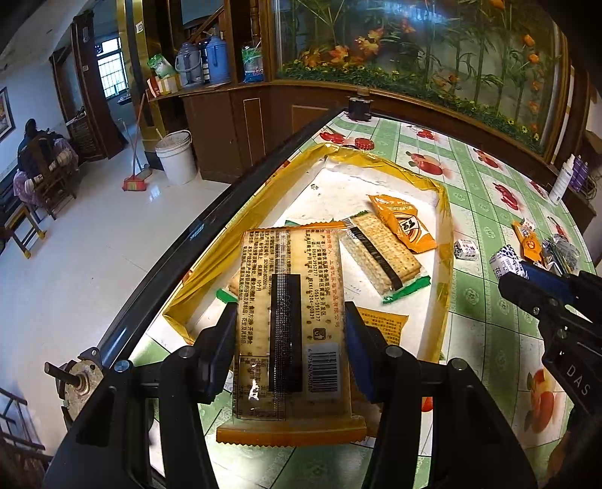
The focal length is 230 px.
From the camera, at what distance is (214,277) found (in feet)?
0.594

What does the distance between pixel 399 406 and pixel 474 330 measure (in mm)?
187

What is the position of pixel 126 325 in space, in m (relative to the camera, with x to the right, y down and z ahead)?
(-0.153, 0.074, 0.169)

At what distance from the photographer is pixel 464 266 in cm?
21.1

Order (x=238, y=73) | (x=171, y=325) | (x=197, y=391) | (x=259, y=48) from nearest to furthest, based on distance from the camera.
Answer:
(x=197, y=391)
(x=171, y=325)
(x=259, y=48)
(x=238, y=73)

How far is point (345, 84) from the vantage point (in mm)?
1000

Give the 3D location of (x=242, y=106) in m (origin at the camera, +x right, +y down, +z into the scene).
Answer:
(-0.283, -0.849, 1.198)

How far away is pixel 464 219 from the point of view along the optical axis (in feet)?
0.862

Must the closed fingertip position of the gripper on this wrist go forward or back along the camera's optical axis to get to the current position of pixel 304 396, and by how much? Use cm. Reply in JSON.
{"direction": "back", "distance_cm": 4.4}

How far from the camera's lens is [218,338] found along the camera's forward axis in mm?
86

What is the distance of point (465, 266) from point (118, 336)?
0.371 meters

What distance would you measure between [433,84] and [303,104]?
0.770 meters

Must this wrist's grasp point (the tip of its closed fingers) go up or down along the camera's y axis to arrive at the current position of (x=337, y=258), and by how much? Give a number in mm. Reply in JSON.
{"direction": "up", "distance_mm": 28}

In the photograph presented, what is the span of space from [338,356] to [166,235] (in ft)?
4.897

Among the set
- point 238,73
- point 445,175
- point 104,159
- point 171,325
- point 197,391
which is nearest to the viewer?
point 197,391

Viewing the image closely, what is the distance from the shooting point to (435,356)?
0.126 meters

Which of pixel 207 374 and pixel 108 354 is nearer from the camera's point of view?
pixel 207 374

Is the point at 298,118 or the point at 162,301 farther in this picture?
the point at 298,118

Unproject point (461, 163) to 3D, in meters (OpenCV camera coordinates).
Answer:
(0.378, -0.184, 0.382)

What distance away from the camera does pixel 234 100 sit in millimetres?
1155

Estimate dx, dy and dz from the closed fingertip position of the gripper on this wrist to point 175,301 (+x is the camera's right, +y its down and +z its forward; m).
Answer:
(-0.082, 0.004, 0.019)

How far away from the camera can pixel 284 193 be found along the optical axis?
0.840ft

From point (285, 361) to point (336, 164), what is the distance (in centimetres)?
28.0

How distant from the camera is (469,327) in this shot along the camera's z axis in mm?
163

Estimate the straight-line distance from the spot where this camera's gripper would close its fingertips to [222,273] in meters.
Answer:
0.084

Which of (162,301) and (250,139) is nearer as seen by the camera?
(162,301)

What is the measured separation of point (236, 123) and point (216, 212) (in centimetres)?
126.0
